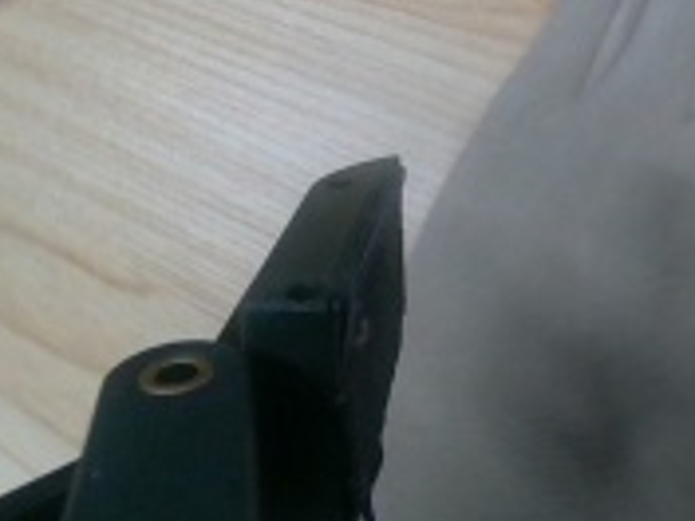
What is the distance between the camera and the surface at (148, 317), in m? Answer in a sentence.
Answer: From where the picture was taken, the surface at (148, 317) is about 0.166 m away.
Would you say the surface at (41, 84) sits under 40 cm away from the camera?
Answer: yes
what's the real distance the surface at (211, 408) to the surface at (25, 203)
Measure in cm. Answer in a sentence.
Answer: The surface at (25, 203) lies at a distance from the surface at (211, 408) of about 12.9 cm.
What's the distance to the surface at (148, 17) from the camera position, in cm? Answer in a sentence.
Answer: The surface at (148, 17) is at a depth of 19.8 cm.
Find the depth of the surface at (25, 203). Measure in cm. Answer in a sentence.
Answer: In this image, the depth of the surface at (25, 203) is roughly 18.2 cm.
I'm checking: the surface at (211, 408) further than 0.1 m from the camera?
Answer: no
